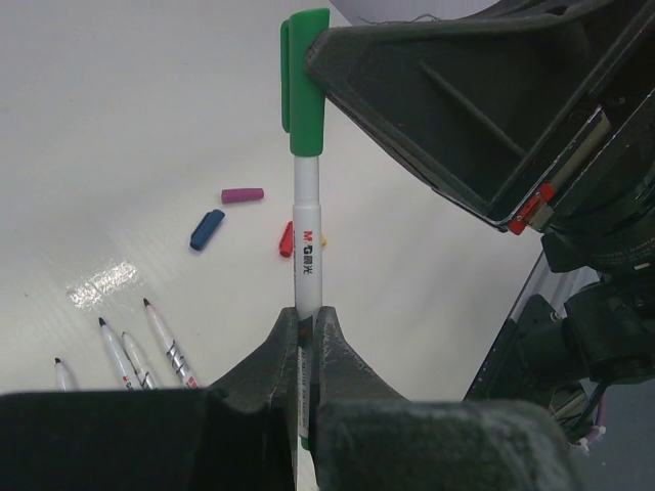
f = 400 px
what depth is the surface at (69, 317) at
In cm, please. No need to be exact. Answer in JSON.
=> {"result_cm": 26}
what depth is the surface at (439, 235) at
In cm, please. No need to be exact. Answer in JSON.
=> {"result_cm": 50}
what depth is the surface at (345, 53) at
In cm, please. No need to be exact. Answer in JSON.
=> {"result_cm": 11}
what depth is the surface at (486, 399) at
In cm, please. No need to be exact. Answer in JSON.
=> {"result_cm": 40}
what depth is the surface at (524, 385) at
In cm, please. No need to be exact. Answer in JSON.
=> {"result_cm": 43}
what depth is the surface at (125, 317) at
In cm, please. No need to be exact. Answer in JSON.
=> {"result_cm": 28}
